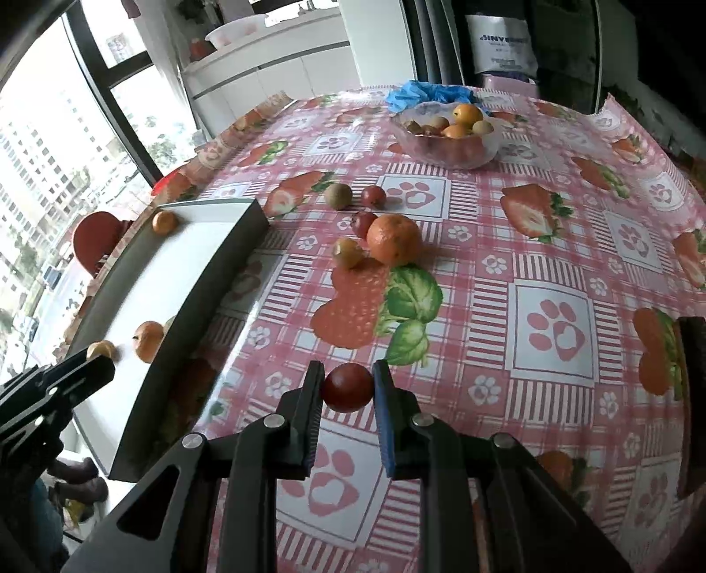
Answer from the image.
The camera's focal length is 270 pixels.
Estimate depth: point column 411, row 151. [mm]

252 mm

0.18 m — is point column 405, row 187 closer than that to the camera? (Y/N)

N

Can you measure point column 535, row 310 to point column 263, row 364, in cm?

19.4 cm

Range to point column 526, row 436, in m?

0.116 m

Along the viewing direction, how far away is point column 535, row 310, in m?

0.153 m

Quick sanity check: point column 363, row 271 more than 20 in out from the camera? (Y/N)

N

